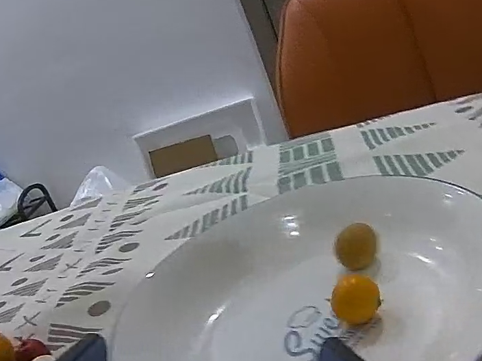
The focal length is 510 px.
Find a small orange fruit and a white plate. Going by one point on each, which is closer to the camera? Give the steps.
Small orange fruit: at (357, 300), depth ≈ 23.7 cm
White plate: at (220, 333), depth ≈ 28.1 cm
Compare the depths: 23.7 < 28.1
Closer: small orange fruit
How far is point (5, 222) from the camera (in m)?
1.93
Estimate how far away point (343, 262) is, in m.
0.29
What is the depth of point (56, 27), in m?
1.73
